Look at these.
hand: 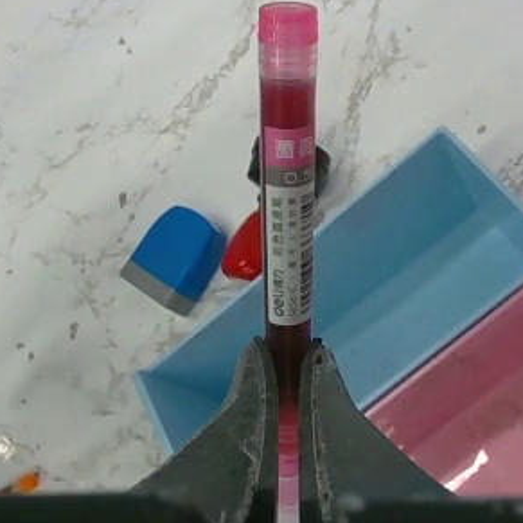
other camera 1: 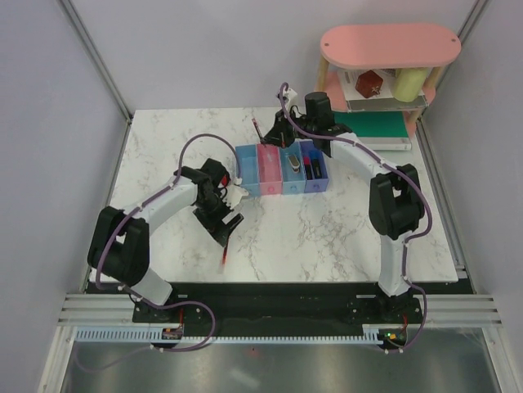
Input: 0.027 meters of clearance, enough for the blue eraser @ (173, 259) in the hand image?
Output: no
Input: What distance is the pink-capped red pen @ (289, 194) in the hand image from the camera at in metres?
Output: 0.117 meters
